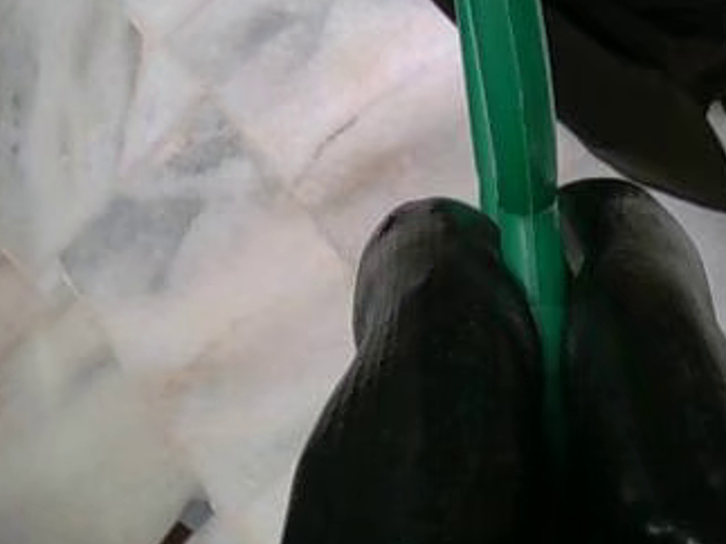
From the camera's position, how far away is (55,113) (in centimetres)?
104.9

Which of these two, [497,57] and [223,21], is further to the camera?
[223,21]

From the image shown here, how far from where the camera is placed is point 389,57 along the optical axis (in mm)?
873

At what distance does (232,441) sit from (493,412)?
895 mm

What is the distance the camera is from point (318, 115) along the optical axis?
0.905 m

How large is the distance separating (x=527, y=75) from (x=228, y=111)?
0.894 metres

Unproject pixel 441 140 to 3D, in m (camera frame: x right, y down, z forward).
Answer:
(0.075, -0.124, 0.850)

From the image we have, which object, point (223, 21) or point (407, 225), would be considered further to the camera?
point (223, 21)

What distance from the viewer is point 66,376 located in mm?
1025

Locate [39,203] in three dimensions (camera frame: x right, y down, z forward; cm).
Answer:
(-35.5, -7.9, 105.3)

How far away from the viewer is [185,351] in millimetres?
961

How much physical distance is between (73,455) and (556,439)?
3.335 feet

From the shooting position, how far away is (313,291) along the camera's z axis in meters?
0.902

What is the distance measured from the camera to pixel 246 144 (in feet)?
3.080

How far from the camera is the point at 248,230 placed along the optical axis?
3.066 ft

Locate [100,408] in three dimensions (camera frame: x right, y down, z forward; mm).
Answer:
(-269, 138, 1004)

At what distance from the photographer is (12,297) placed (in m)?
1.063

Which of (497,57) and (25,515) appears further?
(25,515)

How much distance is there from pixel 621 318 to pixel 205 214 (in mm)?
908

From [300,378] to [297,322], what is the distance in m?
0.054

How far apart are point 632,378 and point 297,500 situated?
0.081 feet
